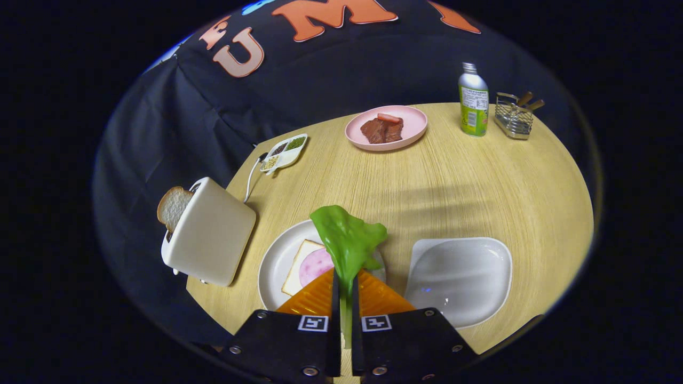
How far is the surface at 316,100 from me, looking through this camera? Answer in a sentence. From where the picture was taken, the surface at 316,100 is about 60.1 centimeters away.
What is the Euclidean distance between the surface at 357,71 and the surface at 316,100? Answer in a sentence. Between the surface at 357,71 and the surface at 316,100, the distance is 23.1 centimeters.
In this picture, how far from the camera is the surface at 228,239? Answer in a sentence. Judging by eye, the surface at 228,239 is 27.7 centimeters from the camera.
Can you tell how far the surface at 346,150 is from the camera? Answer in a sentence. From where the picture was taken, the surface at 346,150 is about 40.0 centimeters away.
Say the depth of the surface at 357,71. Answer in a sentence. Seen from the camera, the surface at 357,71 lies at a depth of 43.9 centimeters.
